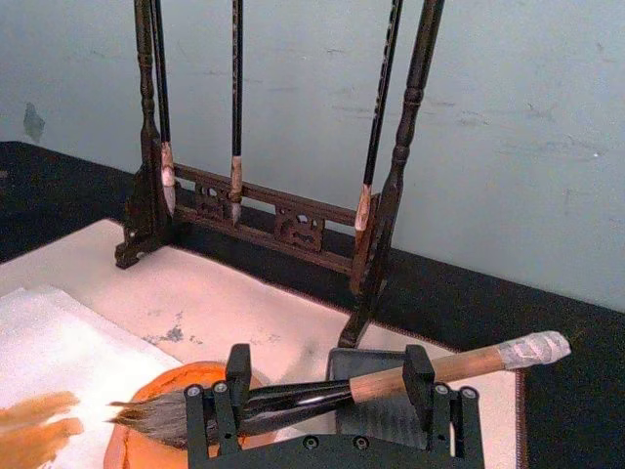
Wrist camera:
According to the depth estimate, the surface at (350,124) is forty-six centimetres from the camera.
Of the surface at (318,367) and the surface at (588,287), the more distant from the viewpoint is the surface at (588,287).
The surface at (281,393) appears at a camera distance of eighteen centimetres.
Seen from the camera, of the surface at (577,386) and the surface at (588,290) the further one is the surface at (588,290).
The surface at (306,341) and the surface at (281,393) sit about fifteen centimetres from each other.
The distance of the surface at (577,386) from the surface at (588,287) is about fifteen centimetres.
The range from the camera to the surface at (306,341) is thirty-three centimetres.
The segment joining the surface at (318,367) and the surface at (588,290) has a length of thirty-two centimetres.
